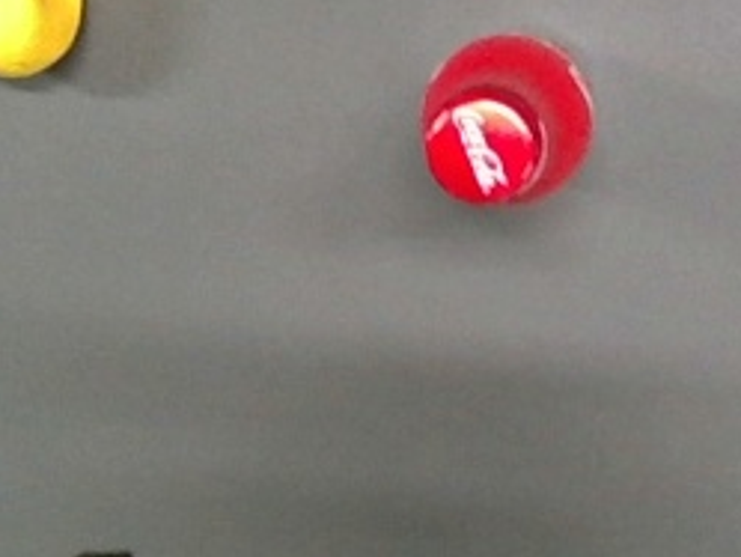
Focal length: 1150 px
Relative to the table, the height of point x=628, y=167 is 0.0 centimetres.
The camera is 44.6 centimetres above the table.
